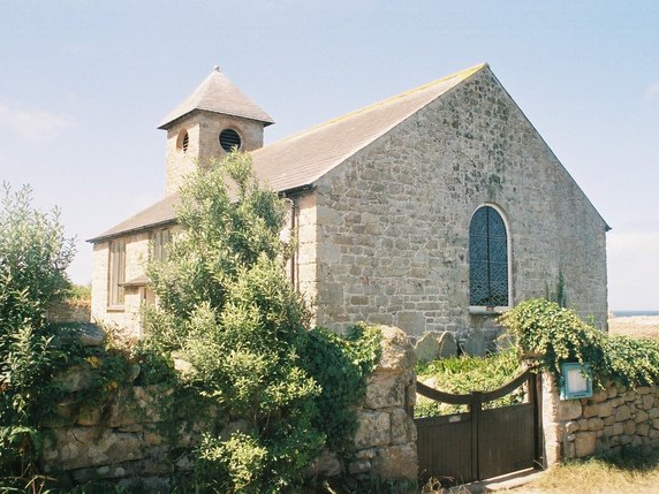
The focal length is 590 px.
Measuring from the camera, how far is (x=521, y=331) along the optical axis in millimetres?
8432

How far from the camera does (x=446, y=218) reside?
14.0m

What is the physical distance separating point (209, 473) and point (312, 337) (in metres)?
1.73

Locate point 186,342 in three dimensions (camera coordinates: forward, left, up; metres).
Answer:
(6.34, 1.53, -1.02)

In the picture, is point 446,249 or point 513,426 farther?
point 446,249

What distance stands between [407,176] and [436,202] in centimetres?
105

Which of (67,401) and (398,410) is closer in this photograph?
(67,401)

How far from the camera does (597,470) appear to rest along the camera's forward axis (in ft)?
26.3

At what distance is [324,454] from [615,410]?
5061 millimetres

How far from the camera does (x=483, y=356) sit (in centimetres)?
1422

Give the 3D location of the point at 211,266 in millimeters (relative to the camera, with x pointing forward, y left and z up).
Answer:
(6589, 1311, -217)

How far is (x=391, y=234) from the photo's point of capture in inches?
510

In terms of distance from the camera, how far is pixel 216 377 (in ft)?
18.7

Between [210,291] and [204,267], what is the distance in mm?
283

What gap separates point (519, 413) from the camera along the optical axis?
8.15m

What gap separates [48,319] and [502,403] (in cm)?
673

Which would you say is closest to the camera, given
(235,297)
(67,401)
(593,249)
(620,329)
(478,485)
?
(67,401)

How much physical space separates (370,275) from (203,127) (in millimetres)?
12794

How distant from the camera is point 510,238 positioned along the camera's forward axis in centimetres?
1544

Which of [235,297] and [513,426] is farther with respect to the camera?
[513,426]

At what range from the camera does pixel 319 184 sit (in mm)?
11715

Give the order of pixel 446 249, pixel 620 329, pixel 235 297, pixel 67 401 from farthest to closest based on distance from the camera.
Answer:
pixel 620 329 > pixel 446 249 > pixel 235 297 > pixel 67 401

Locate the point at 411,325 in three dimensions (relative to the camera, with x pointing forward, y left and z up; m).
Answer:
(13.07, -1.83, -1.73)
